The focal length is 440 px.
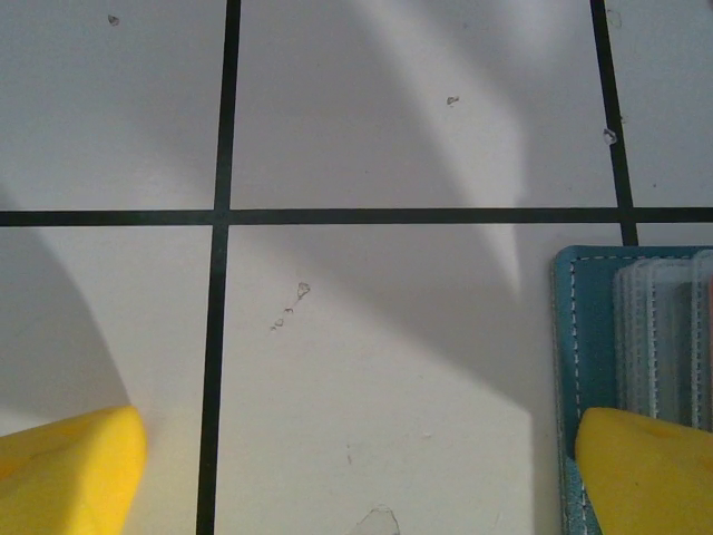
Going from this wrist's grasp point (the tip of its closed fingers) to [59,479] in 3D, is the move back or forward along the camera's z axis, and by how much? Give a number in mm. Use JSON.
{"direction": "back", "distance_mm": 25}

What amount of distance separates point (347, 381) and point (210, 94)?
81 millimetres

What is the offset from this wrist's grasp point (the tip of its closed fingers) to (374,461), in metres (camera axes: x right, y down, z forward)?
(0.003, 0.008, 0.003)

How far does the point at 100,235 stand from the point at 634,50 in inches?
5.76

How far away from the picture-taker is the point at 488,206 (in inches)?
4.26

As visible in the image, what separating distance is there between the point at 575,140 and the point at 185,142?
0.326ft

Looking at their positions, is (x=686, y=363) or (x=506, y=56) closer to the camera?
(x=686, y=363)

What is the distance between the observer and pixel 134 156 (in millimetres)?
111

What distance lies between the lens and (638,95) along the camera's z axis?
0.375 feet

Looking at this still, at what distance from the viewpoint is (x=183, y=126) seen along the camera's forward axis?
0.112 m

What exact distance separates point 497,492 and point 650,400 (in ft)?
0.127

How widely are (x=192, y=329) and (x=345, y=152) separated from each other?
0.057 meters

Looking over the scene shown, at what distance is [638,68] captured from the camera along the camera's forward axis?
4.57 inches

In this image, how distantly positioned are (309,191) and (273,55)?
1.56 inches

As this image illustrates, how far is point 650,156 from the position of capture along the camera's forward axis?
111mm

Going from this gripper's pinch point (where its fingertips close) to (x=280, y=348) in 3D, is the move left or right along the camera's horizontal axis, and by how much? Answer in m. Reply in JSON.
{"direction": "left", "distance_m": 0.018}

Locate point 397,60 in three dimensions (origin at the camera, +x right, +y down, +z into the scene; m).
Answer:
(0.011, -0.055, 0.116)

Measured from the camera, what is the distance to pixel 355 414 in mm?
99

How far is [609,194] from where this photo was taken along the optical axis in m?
0.109

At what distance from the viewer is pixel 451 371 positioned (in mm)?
100

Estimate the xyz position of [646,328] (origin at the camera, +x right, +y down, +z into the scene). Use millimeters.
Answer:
(65, 13, 98)

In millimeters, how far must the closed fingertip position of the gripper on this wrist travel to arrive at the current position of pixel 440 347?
26

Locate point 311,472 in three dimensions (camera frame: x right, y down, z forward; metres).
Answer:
(-0.009, 0.044, 0.096)
